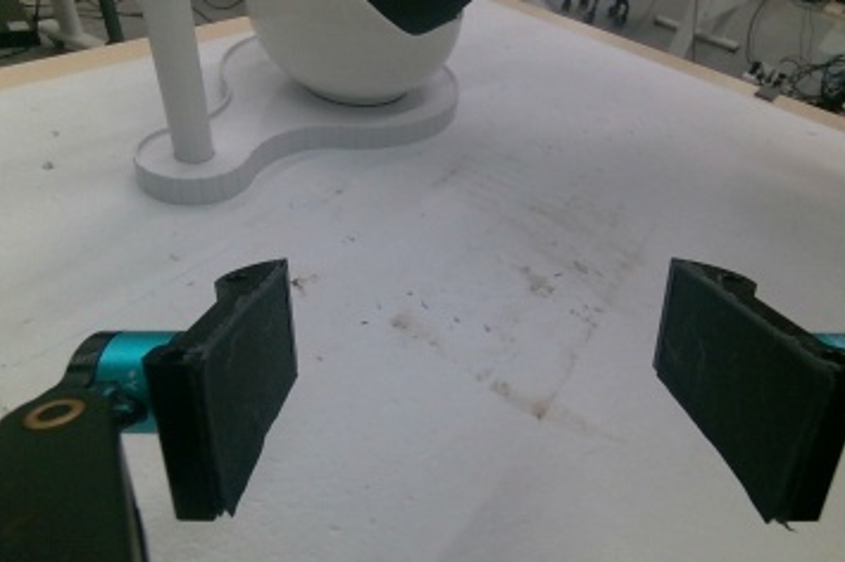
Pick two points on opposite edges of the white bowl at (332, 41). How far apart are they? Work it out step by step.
True span ≈ 11.1 cm
Edges: (267, 52), (448, 52)
Span in the image = 448 − 267 = 181 px
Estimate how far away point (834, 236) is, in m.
0.35
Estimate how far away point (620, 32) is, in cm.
274.1
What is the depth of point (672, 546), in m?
0.17
